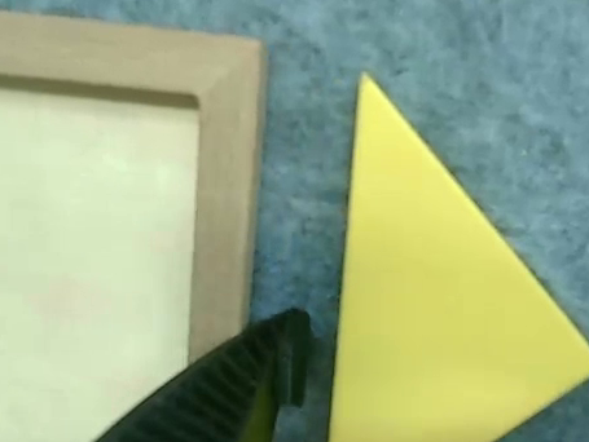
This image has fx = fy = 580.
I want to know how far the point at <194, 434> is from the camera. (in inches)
approximately 3.4in
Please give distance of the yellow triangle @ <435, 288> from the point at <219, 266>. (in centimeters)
approximately 3.9cm
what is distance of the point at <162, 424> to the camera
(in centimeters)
approximately 8.8cm
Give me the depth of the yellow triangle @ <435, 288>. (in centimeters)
approximately 10.3cm
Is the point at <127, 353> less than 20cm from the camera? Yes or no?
yes
